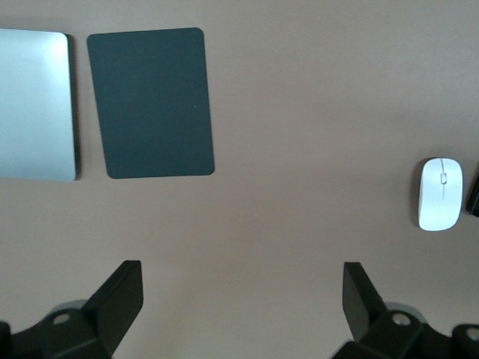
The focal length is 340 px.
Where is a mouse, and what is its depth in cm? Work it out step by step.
Pixel: (441, 194)
Edge pixels: (419, 194), (462, 194)
Apparent size = 462 − 419 = 43 px
Real size ≈ 6.2 cm
Distance from the camera = focal length × real size ÷ apparent size = 340 × 6.2 ÷ 43 = 49.0 cm
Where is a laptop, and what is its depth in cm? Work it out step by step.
Pixel: (24, 103)
Edge pixels: (27, 30), (27, 178)
Apparent size = 178 − 30 = 148 px
Real size ≈ 21.2 cm
Distance from the camera = focal length × real size ÷ apparent size = 340 × 21.2 ÷ 148 = 48.7 cm
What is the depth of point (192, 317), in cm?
56.5
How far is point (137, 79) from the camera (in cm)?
48.0
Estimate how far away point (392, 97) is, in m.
0.480
